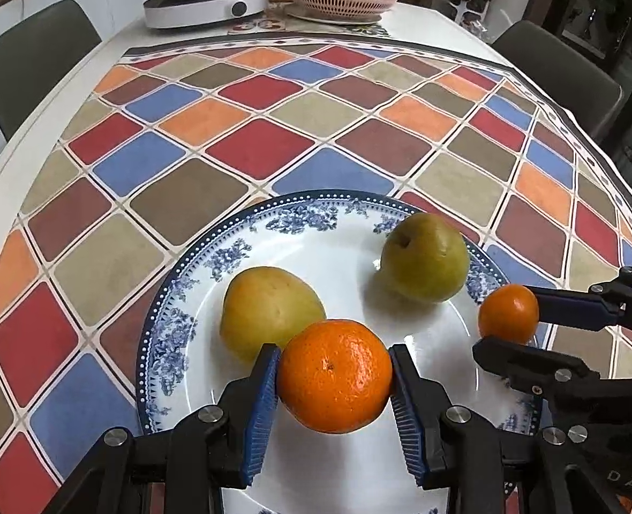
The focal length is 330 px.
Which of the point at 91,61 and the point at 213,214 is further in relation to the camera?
the point at 91,61

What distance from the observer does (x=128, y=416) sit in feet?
0.444

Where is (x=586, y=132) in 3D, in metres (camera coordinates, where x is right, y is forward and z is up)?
(0.499, 0.428, 0.242)

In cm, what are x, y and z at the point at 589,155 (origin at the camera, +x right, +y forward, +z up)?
(40.3, 34.6, 15.8)

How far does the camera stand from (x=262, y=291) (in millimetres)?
131

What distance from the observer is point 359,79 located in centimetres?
35.1

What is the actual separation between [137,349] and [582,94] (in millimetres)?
768

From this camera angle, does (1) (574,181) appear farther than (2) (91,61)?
No

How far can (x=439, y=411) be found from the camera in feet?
0.253

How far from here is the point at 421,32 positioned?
0.547 metres

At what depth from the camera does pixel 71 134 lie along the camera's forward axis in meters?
0.268

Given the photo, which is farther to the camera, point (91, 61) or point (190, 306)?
point (91, 61)

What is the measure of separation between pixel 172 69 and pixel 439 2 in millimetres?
1987

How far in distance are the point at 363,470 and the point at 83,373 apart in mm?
159

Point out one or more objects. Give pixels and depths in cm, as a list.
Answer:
- greener pear [426,257]: 15.3 cm
- yellower pear [268,307]: 12.9 cm
- blue-rimmed plate [161,356]: 14.5 cm

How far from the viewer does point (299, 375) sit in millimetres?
93

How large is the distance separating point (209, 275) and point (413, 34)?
624 millimetres

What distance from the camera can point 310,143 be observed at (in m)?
0.264
